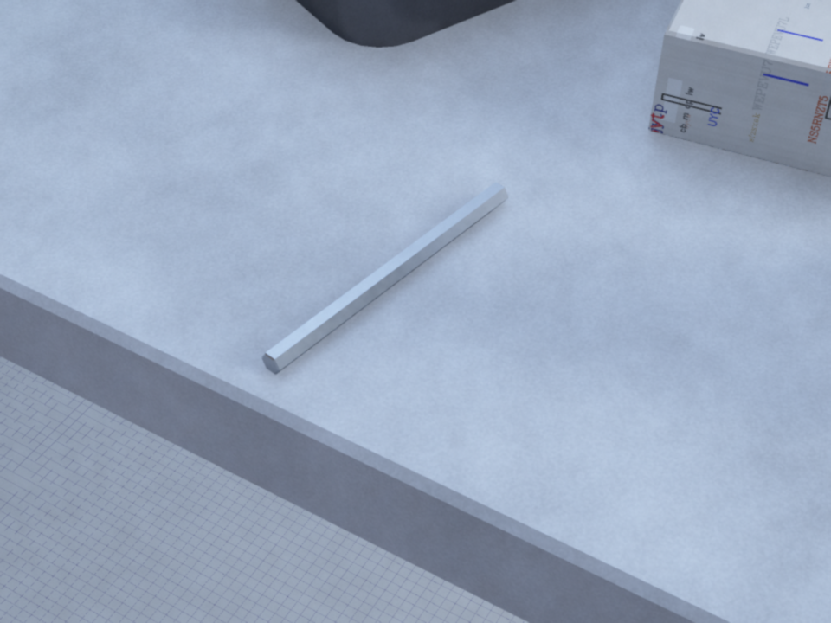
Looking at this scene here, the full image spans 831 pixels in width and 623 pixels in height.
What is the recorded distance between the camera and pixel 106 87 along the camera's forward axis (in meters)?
0.359

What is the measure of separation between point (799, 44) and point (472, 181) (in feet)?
0.268

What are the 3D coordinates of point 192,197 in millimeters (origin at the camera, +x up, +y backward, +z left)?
(27, -330, 52)

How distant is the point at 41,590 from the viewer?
126.3 centimetres

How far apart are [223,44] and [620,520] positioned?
0.581 feet

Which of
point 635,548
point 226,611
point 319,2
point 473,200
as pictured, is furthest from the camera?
point 226,611

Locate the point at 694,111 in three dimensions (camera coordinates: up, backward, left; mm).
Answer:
(48, -340, -67)

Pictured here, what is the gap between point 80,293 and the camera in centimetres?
30.8

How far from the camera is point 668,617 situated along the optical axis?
0.845ft

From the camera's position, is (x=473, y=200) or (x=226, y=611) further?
(x=226, y=611)

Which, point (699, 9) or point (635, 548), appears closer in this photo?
point (635, 548)

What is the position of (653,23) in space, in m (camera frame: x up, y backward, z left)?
(0.078, -0.383, -0.064)

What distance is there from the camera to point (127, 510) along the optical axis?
132.5cm

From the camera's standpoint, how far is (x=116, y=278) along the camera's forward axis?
31.1cm

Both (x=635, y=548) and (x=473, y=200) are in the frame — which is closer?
(x=635, y=548)

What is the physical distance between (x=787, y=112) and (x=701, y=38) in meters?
0.027

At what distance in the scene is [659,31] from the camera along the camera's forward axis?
38.1 centimetres

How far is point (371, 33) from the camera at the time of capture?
1.215 feet

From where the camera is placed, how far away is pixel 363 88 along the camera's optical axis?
36.1 centimetres

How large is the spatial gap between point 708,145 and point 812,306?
5.7cm

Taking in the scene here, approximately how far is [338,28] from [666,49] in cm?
9.1

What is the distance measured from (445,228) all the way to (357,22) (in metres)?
0.080

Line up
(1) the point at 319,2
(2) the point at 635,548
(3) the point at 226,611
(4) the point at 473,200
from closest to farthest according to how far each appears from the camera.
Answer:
(2) the point at 635,548
(4) the point at 473,200
(1) the point at 319,2
(3) the point at 226,611
